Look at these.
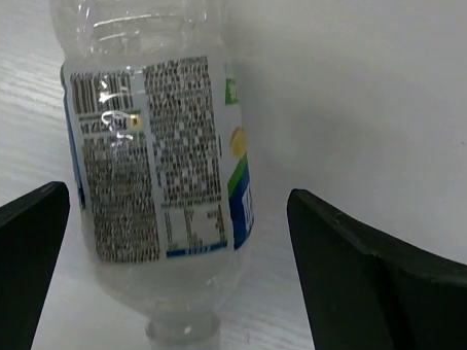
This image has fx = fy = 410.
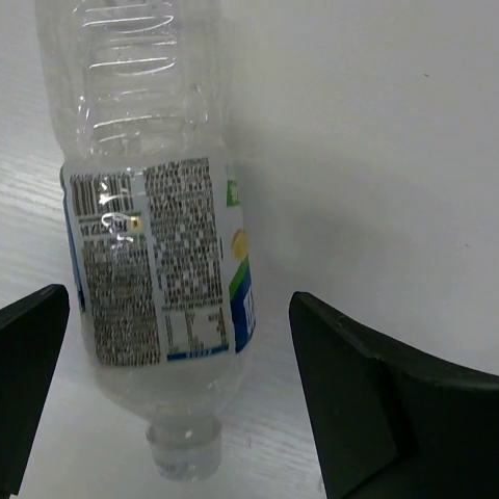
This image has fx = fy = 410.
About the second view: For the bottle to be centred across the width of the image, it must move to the right.
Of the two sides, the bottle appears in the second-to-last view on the left.
